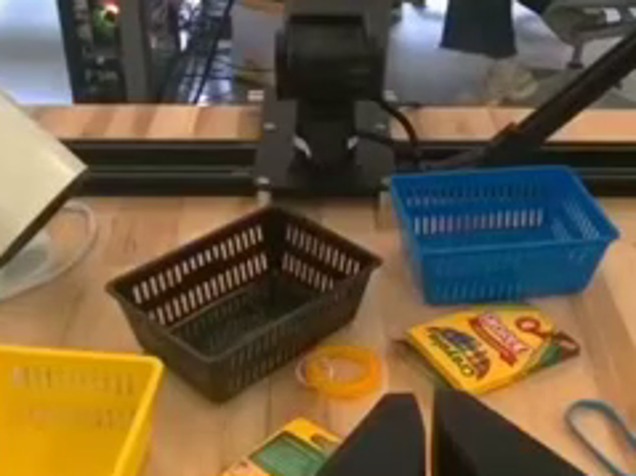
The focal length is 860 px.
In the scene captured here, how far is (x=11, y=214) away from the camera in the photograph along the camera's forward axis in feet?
1.94

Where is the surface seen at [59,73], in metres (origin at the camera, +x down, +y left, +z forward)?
(-0.578, 0.906, 3.103)

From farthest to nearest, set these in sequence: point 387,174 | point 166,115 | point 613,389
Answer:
1. point 166,115
2. point 387,174
3. point 613,389

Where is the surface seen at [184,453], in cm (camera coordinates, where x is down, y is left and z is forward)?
(13.0, 8.0, 51.8)

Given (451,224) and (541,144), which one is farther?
(541,144)

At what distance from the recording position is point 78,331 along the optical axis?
2.029 ft

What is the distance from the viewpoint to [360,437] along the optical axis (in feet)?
0.29

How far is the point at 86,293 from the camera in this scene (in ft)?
2.15

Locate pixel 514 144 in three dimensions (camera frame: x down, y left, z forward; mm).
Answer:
(-81, -173, 754)

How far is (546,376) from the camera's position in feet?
1.88

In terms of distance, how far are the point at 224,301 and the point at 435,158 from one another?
27.8 centimetres

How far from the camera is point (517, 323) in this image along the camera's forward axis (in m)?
0.60

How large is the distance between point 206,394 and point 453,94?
1.96 m

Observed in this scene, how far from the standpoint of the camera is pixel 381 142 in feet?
2.45

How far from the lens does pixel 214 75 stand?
264.6 cm

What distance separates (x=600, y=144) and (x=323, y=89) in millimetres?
280

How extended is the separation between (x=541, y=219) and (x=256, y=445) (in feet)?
1.07

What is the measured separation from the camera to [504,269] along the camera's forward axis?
62.2 cm

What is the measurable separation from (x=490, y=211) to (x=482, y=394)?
201 mm

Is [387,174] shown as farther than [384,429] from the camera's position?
Yes

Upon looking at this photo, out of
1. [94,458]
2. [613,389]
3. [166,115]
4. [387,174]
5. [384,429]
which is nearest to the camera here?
[384,429]

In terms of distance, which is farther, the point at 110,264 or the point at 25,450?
the point at 110,264

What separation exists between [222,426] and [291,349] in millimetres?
71
